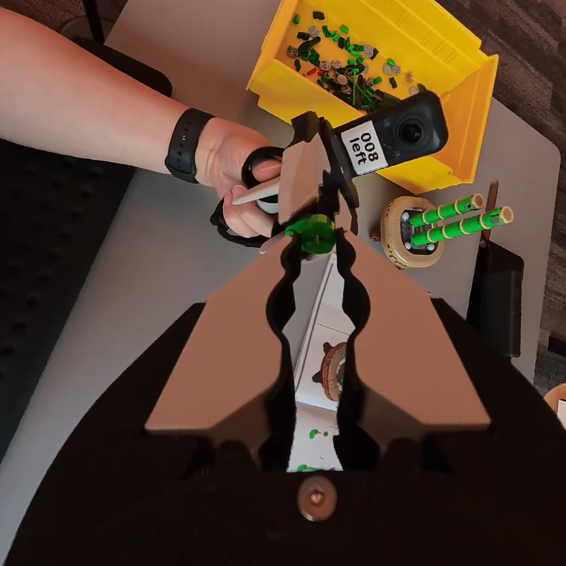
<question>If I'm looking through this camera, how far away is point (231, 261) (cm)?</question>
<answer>40.2 cm.</answer>
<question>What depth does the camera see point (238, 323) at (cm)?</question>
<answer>9.1 cm.</answer>
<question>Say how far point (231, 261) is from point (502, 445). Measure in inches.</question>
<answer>14.3 in.</answer>
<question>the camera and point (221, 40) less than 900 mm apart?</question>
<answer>Yes.</answer>
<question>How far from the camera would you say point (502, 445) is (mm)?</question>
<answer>58 mm.</answer>
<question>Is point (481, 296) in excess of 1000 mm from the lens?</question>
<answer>No.</answer>
